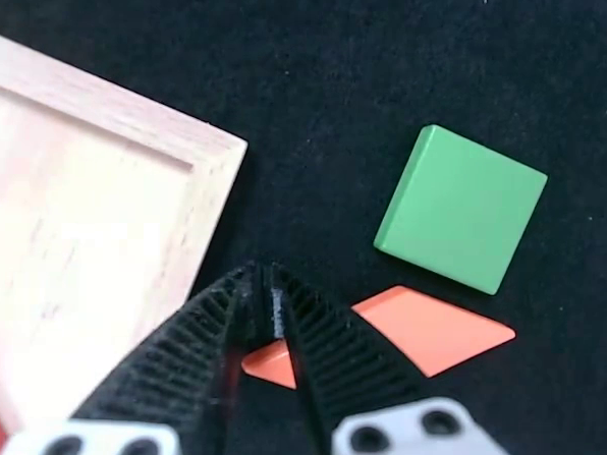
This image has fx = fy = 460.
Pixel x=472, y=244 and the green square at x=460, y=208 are 1.1 cm apart.
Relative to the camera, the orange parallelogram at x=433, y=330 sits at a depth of 12.8 cm.
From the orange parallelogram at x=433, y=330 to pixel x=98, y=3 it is 12.1 cm.
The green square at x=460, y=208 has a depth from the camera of 12.4 cm.
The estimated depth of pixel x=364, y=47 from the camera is 12.3 cm.
